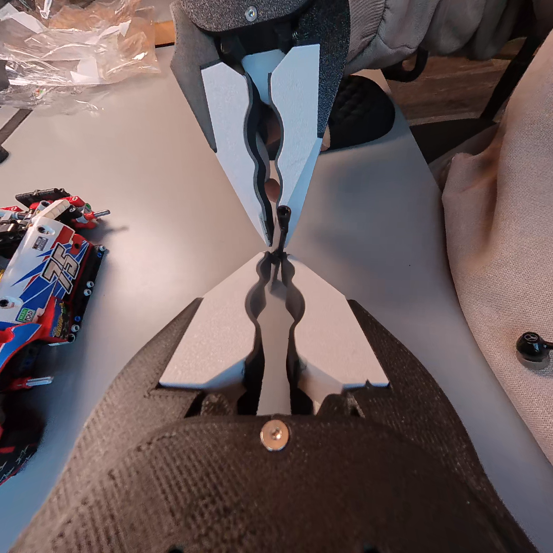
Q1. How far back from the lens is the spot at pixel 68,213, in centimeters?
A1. 22.4 centimeters

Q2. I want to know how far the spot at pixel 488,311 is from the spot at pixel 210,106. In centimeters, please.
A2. 20.5 centimeters

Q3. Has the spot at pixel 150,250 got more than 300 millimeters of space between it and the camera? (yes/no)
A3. No

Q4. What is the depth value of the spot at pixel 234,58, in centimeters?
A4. 12.6 centimeters

